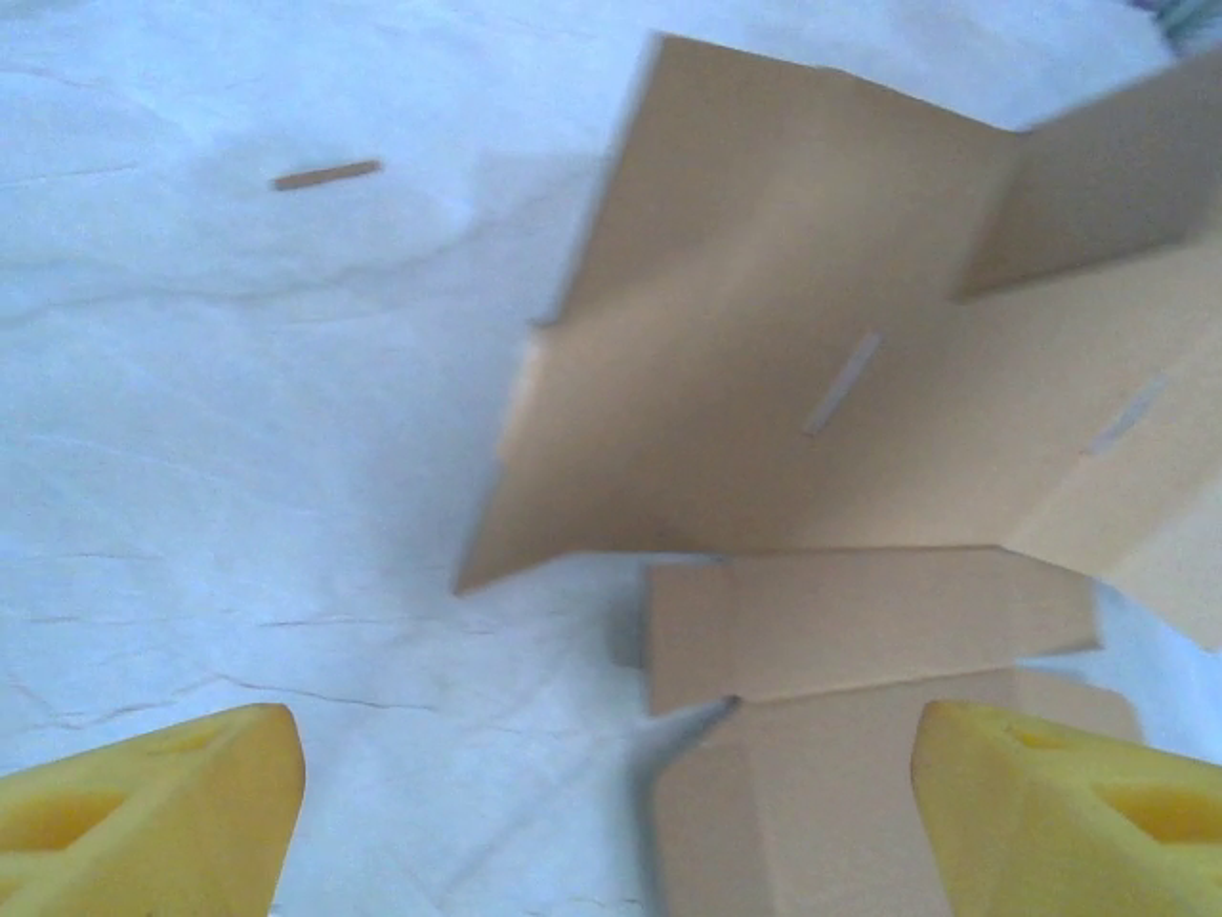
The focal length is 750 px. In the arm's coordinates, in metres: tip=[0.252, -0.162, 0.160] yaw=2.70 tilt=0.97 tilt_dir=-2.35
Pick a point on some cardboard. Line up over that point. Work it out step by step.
Cardboard: at (783, 396)
Where the gripper would land: (385, 782)
Gap right in the image ≈ 0.079 m
Gap up in the image ≈ 0.096 m
Image right, in the arm's axes = (cos(yaw), sin(yaw)) = (cos(2.70), sin(2.70)) = (-0.904, 0.427)
Image up, in the arm's axes = (-sin(yaw), cos(yaw)) = (-0.427, -0.904)
Move = gap right · image right + gap up · image up = 0.079 · (-0.904, 0.427) + 0.096 · (-0.427, -0.904) = (-0.112, -0.053) m
Target = tip + move = (0.252, -0.162) + (-0.112, -0.053) = (0.140, -0.215) m
Length of the move = √((-0.112)² + (-0.053)²) = 0.124 m
Lined up before the move (within 0.02 m)? 0.124 ≥ 0.02, so no
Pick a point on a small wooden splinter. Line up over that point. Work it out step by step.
Small wooden splinter: at (316, 176)
Where the gripper would land: (385, 782)
Gap right in the image ≈ -0.050 m
Gap up in the image ≈ 0.197 m
Image right, in the arm's axes = (cos(yaw), sin(yaw)) = (cos(2.70), sin(2.70)) = (-0.904, 0.427)
Image up, in the arm's axes = (-sin(yaw), cos(yaw)) = (-0.427, -0.904)
Move = gap right · image right + gap up · image up = -0.050 · (-0.904, 0.427) + 0.197 · (-0.427, -0.904) = (-0.039, -0.199) m
Target = tip + move = (0.252, -0.162) + (-0.039, -0.199) = (0.213, -0.361) m
Length of the move = √((-0.039)² + (-0.199)²) = 0.203 m
Lined up before the move (within 0.02 m)? 0.203 ≥ 0.02, so no
